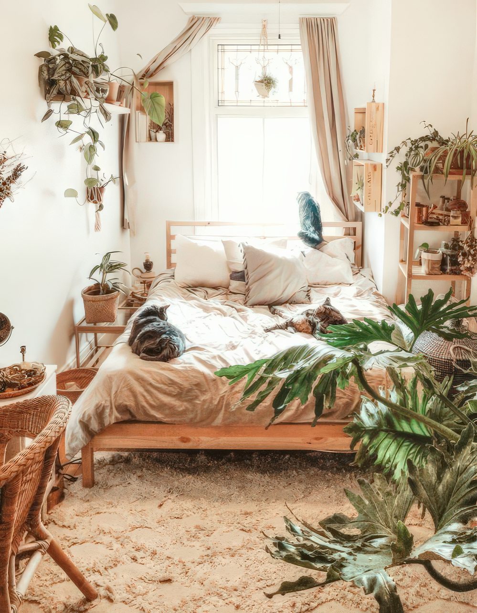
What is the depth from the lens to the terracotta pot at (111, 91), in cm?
405.5
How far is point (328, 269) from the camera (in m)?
4.50
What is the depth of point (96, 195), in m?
4.23
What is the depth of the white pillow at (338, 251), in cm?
466.4
